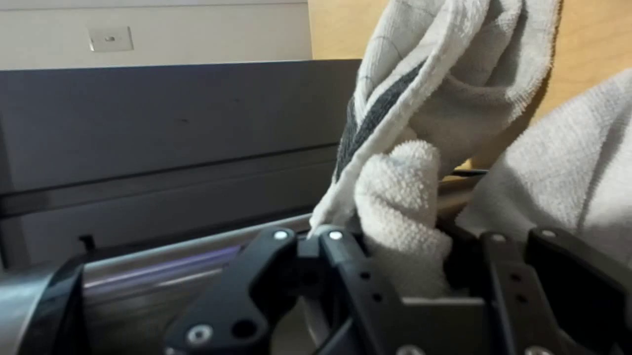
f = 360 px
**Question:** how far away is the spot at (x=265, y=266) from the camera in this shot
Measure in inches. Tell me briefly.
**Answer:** Somewhere near 4.2 inches.

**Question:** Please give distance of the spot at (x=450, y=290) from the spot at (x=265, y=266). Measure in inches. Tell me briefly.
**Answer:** About 2.7 inches, straight-line.

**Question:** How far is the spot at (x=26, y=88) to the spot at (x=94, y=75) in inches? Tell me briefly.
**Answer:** 1.8 inches or so.

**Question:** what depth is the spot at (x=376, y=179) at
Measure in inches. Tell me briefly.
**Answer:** It's 5.3 inches away.

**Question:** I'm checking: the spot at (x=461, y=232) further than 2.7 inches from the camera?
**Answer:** yep

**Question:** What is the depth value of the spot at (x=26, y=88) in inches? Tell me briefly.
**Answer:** 10.6 inches.

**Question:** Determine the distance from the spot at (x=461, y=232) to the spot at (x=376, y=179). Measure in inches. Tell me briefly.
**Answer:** About 1.5 inches.

